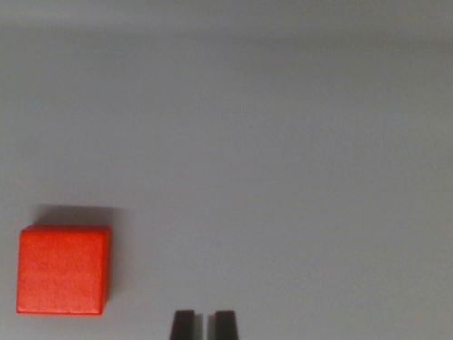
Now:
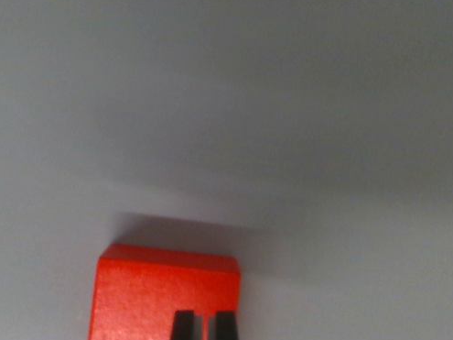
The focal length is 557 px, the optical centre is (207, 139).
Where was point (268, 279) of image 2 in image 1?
[132, 237]
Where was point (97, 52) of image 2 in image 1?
[14, 108]
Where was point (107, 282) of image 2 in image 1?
[27, 245]
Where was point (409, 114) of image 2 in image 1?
[208, 130]
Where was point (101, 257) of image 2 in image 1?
[22, 231]
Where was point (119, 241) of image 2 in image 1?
[36, 222]
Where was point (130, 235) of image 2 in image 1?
[44, 218]
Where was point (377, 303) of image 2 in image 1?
[199, 246]
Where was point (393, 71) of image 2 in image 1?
[197, 106]
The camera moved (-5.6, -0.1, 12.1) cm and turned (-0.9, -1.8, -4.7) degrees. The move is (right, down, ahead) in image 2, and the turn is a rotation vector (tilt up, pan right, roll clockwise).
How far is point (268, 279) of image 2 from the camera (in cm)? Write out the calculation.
In image 1: (132, 237)
Lens distortion: small
Corrected for the turn = (132, 237) rotated by (0.9, 1.8, 4.7) degrees = (143, 222)
Disparity in x = 143 - 268 = -125 px
Pixels from centre = 143 - 207 = -64 px
Depth = (focal length * move right - pixels from centre * move ahead) / disparity = (557 * (-5.6) - (-64) * 12.1) / (-125) = (-3119.2 - (-774.4)) / (-125) = -2344.8 / (-125) = 18.8 cm
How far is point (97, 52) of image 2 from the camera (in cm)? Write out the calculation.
In image 1: (14, 108)
Lens distortion: small
Corrected for the turn = (14, 108) rotated by (0.9, 1.8, 4.7) degrees = (37, 85)
Disparity in x = 37 - 97 = -60 px
Pixels from centre = 37 - 207 = -170 px
Depth = (focal length * move right - pixels from centre * move ahead) / disparity = (557 * (-5.6) - (-170) * 12.1) / (-60) = (-3119.2 - (-2057)) / (-60) = -1062.2 / (-60) = 17.7 cm
